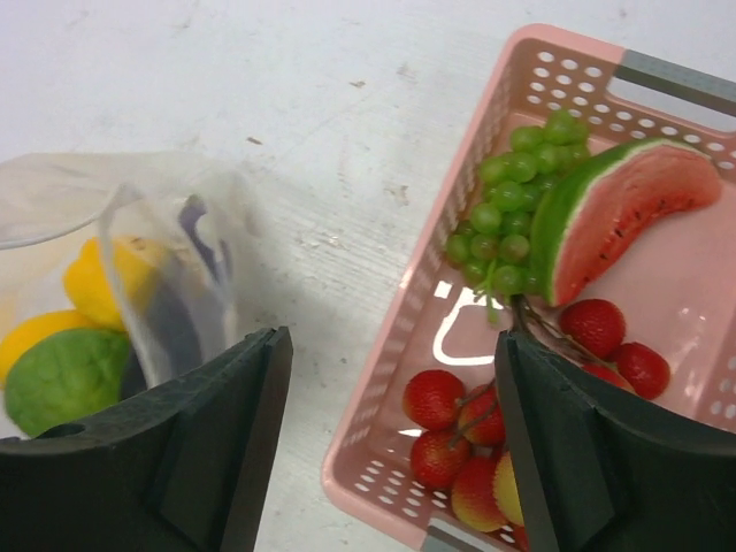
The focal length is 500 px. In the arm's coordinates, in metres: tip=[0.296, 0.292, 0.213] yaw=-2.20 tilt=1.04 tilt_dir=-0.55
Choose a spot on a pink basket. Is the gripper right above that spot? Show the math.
Pink basket: at (725, 284)
Spot straight below the gripper: (434, 348)
Gap right in the picture ≈ 0.195 m
Gap up in the picture ≈ 0.041 m
Picture right, in the arm's axes = (cos(yaw), sin(yaw)) = (cos(-2.20), sin(-2.20)) = (-0.589, -0.808)
Picture up, in the arm's axes = (-sin(yaw), cos(yaw)) = (0.808, -0.589)
Move = gap right × picture right + gap up × picture up = 0.195 × (-0.589, -0.808) + 0.041 × (0.808, -0.589) = (-0.082, -0.182) m
New position = tip + move = (0.296, 0.292) + (-0.082, -0.182) = (0.214, 0.110) m
Length of the move = √((-0.082)² + (-0.182)²) = 0.200 m
Lined up (within 0.02 m)? 0.200 ≥ 0.02, so no
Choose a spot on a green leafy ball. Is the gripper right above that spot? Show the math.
Green leafy ball: at (64, 376)
Spot straight below the gripper: (434, 348)
Gap right in the picture ≈ -0.181 m
Gap up in the picture ≈ -0.016 m
Picture right, in the arm's axes = (cos(yaw), sin(yaw)) = (cos(-2.20), sin(-2.20)) = (-0.589, -0.808)
Picture up, in the arm's axes = (-sin(yaw), cos(yaw)) = (0.808, -0.589)
Move = gap right × picture right + gap up × picture up = -0.181 × (-0.589, -0.808) + (-0.016) × (0.808, -0.589) = (0.094, 0.156) m
New position = tip + move = (0.296, 0.292) + (0.094, 0.156) = (0.390, 0.448) m
Length of the move = √(0.094² + 0.156²) = 0.182 m
Lined up (within 0.02 m)? 0.182 ≥ 0.02, so no
